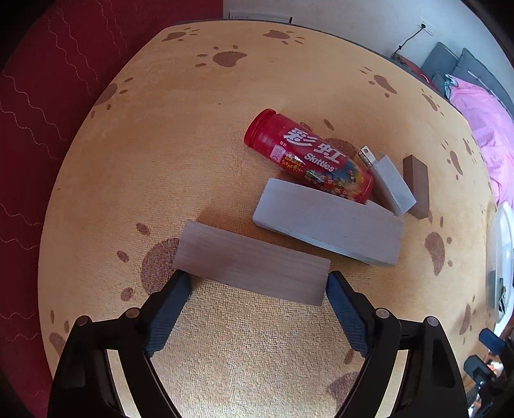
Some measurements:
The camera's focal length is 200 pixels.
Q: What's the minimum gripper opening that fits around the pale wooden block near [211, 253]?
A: about 3 cm
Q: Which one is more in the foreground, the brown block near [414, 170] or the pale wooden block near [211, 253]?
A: the pale wooden block
